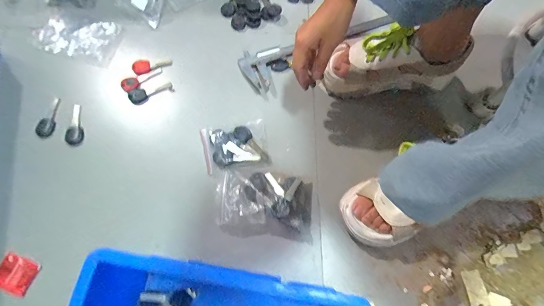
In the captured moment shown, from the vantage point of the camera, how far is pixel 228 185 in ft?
1.49

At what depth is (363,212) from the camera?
0.42 m

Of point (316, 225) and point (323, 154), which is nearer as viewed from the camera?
point (316, 225)

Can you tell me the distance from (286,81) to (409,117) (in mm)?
233

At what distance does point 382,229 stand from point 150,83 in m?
0.47

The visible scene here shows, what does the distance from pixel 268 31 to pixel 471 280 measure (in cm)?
54.5

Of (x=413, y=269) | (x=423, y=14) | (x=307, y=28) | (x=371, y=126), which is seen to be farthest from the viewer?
(x=371, y=126)

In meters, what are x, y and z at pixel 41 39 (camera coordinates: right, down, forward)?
(-0.431, -0.211, 0.539)

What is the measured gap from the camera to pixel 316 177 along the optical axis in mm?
478

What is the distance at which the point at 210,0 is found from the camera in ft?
1.96

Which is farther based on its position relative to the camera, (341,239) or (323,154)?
(323,154)

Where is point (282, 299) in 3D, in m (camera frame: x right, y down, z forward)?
(0.017, 0.222, 0.438)

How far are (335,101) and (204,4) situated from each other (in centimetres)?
33.4

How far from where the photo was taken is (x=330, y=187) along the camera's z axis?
0.47 m

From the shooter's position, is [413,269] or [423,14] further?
[413,269]

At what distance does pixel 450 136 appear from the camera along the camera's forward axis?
1.672 feet

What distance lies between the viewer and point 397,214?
0.40 meters

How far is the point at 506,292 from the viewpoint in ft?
1.41

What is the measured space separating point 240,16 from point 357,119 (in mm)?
308

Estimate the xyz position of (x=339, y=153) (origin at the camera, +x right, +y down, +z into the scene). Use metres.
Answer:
(0.116, 0.001, 0.496)

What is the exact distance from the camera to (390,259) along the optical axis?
1.436ft

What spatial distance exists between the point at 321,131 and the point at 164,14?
38.1 cm

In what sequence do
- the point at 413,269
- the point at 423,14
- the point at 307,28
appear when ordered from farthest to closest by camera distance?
the point at 413,269 → the point at 307,28 → the point at 423,14
